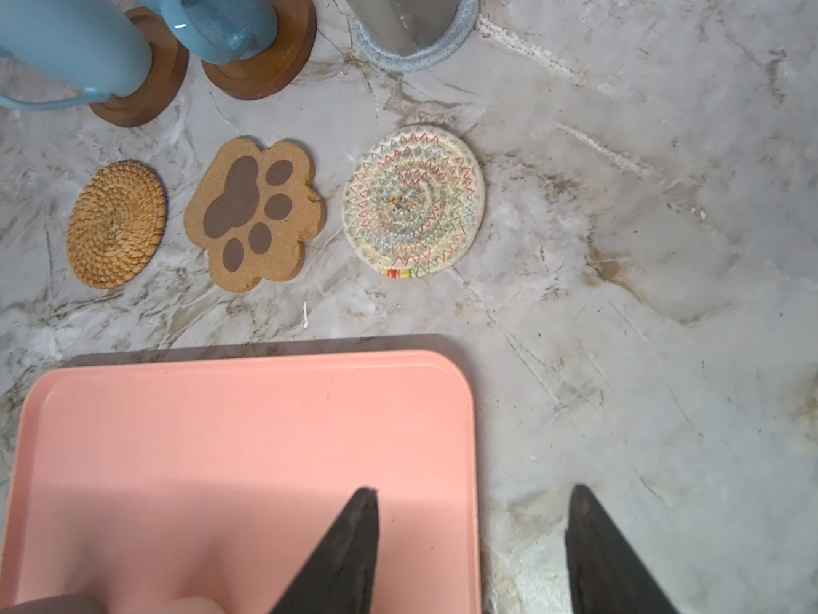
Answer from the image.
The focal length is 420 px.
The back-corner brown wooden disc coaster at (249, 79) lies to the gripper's left.
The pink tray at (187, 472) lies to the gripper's left.
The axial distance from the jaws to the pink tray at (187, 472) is 15 cm.
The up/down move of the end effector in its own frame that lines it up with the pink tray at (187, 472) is 17 cm down.
